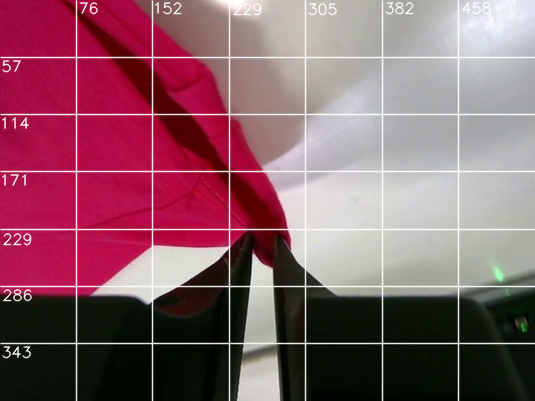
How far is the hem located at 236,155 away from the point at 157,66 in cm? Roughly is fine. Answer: Looks like 5 cm.
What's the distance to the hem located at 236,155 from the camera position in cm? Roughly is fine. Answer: Approximately 17 cm.
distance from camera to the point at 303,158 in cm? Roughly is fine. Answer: Estimated at 18 cm.
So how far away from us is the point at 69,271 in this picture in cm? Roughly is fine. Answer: That's 26 cm.
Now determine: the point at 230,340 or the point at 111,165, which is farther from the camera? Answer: The more distant is the point at 111,165.
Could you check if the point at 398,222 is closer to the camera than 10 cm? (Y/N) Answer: N
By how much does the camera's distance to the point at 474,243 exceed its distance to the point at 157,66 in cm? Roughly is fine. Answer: The point at 474,243 sits 6 cm further back.
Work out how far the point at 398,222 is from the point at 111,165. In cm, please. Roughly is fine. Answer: approx 17 cm
